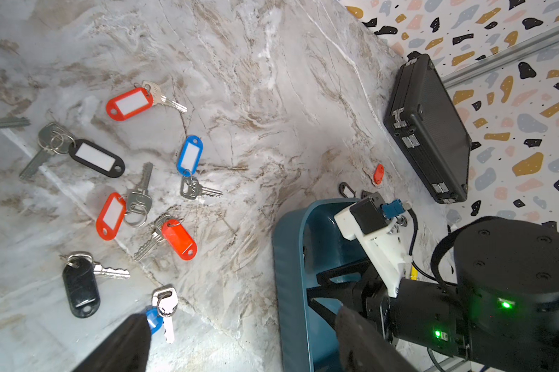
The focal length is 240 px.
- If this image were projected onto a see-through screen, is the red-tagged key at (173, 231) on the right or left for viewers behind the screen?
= right
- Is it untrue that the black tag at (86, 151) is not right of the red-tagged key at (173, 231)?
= no
